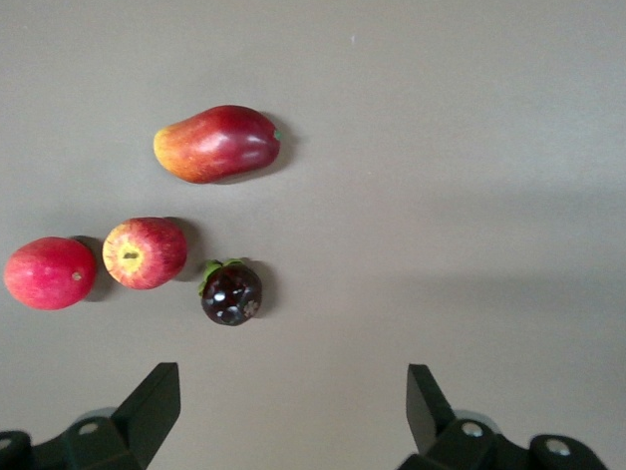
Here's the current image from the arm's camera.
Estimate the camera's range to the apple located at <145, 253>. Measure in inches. Approximately 14.0 inches
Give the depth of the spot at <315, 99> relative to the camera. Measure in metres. Approximately 0.373 metres
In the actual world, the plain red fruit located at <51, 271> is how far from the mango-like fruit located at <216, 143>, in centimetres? Approximately 21.2 centimetres
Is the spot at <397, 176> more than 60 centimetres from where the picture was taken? No
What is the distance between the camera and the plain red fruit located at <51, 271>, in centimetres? Approximately 37.7 centimetres
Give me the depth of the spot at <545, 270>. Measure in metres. Approximately 0.357 metres
